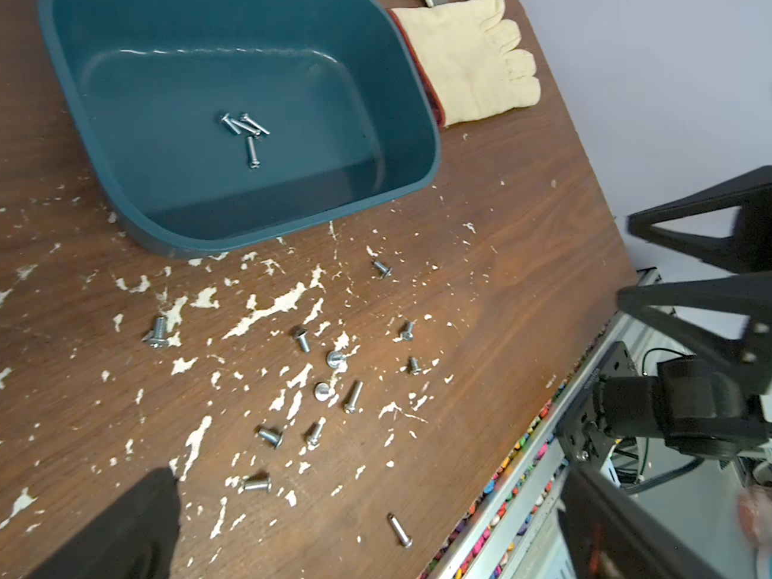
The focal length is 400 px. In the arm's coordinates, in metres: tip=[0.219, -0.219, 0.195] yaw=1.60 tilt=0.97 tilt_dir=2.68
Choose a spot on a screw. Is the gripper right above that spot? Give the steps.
Screw: pixel (157, 337)
Where the gripper would land: (194, 445)
Gap right in the image ≈ -0.029 m
Gap up in the image ≈ 0.057 m
Image right, in the arm's axes = (cos(yaw), sin(yaw)) = (cos(1.60), sin(1.60)) = (-0.029, 1.000)
Image up, in the arm's axes = (-sin(yaw), cos(yaw)) = (-1.000, -0.029)
Move = gap right × image right + gap up × image up = -0.029 × (-0.029, 1.000) + 0.057 × (-1.000, -0.029) = (-0.056, -0.031) m
New position = tip + move = (0.219, -0.219) + (-0.056, -0.031) = (0.163, -0.250) m
Distance to move = √((-0.056)² + (-0.031)²) = 0.064 m
Lined up (within 0.02 m)? 0.064 ≥ 0.02, so no
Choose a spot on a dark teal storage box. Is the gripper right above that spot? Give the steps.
Dark teal storage box: pixel (177, 38)
Where the gripper would land: (194, 445)
Gap right in the image ≈ -0.048 m
Gap up in the image ≈ 0.249 m
Image right, in the arm's axes = (cos(yaw), sin(yaw)) = (cos(1.60), sin(1.60)) = (-0.029, 1.000)
Image up, in the arm's axes = (-sin(yaw), cos(yaw)) = (-1.000, -0.029)
Move = gap right × image right + gap up × image up = -0.048 × (-0.029, 1.000) + 0.249 × (-1.000, -0.029) = (-0.248, -0.055) m
New position = tip + move = (0.219, -0.219) + (-0.248, -0.055) = (-0.029, -0.274) m
Distance to move = √((-0.248)² + (-0.055)²) = 0.254 m
Lined up (within 0.02 m)? 0.254 ≥ 0.02, so no
